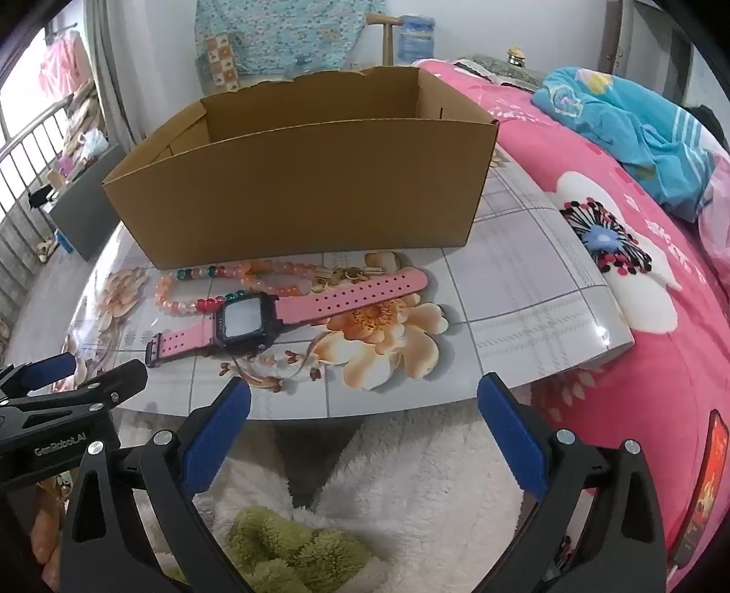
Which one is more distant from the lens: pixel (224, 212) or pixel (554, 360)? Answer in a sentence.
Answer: Of pixel (224, 212) and pixel (554, 360), the camera is farther from pixel (224, 212).
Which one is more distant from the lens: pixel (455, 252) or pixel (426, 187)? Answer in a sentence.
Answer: Of pixel (455, 252) and pixel (426, 187), the camera is farther from pixel (455, 252).
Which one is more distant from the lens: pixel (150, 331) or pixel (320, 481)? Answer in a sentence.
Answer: Of pixel (150, 331) and pixel (320, 481), the camera is farther from pixel (320, 481).
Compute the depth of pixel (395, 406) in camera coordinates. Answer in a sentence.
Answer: Relative to the camera, pixel (395, 406) sits at a depth of 15.9 cm.
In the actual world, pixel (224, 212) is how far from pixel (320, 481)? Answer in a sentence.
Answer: As the crow flies, pixel (224, 212) to pixel (320, 481) is 25.5 cm.
